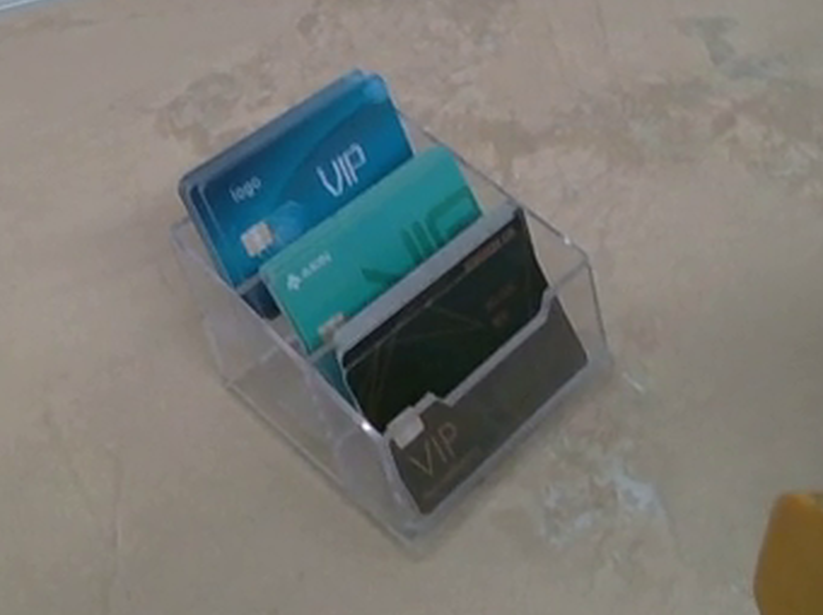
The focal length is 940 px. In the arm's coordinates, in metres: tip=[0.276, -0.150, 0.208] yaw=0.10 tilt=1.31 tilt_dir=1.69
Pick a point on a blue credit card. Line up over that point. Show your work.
Blue credit card: at (319, 155)
Spot straight below the gripper: below the image
Gap right in the image: about 0.004 m
Gap up in the image: about 0.214 m
Image right, in the arm's axes = (cos(yaw), sin(yaw)) = (cos(0.10), sin(0.10)) = (0.995, 0.100)
Image up, in the arm's axes = (-sin(yaw), cos(yaw)) = (-0.100, 0.995)
Move = gap right * image right + gap up * image up = 0.004 * (0.995, 0.100) + 0.214 * (-0.100, 0.995) = (-0.017, 0.213) m
Goal = tip + move = (0.276, -0.150) + (-0.017, 0.213) = (0.259, 0.063) m
Distance to move = sqrt((-0.017)^2 + 0.213^2) = 0.214 m
Lined up before the move (within 0.02 m)? 0.214 >= 0.02, so no
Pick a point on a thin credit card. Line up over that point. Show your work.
Thin credit card: at (481, 302)
Spot straight below the gripper: below the image
Gap right in the image: about 0.056 m
Gap up in the image: about 0.163 m
Image right, in the arm's axes = (cos(yaw), sin(yaw)) = (cos(0.10), sin(0.10)) = (0.995, 0.100)
Image up, in the arm's axes = (-sin(yaw), cos(yaw)) = (-0.100, 0.995)
Move = gap right * image right + gap up * image up = 0.056 * (0.995, 0.100) + 0.163 * (-0.100, 0.995) = (0.039, 0.168) m
Goal = tip + move = (0.276, -0.150) + (0.039, 0.168) = (0.315, 0.018) m
Distance to move = sqrt(0.039^2 + 0.168^2) = 0.172 m
Lined up before the move (within 0.02 m)? 0.172 >= 0.02, so no
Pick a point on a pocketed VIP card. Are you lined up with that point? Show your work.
Pocketed VIP card: at (363, 252)
Spot straight below the gripper: below the image
Gap right in the image: about 0.018 m
Gap up in the image: about 0.178 m
Image right, in the arm's axes = (cos(yaw), sin(yaw)) = (cos(0.10), sin(0.10)) = (0.995, 0.100)
Image up, in the arm's axes = (-sin(yaw), cos(yaw)) = (-0.100, 0.995)
Move = gap right * image right + gap up * image up = 0.018 * (0.995, 0.100) + 0.178 * (-0.100, 0.995) = (0.000, 0.179) m
Goal = tip + move = (0.276, -0.150) + (0.000, 0.179) = (0.276, 0.029) m
Distance to move = sqrt(0.000^2 + 0.179^2) = 0.179 m
Lined up (within 0.02 m)? 0.179 >= 0.02, so no
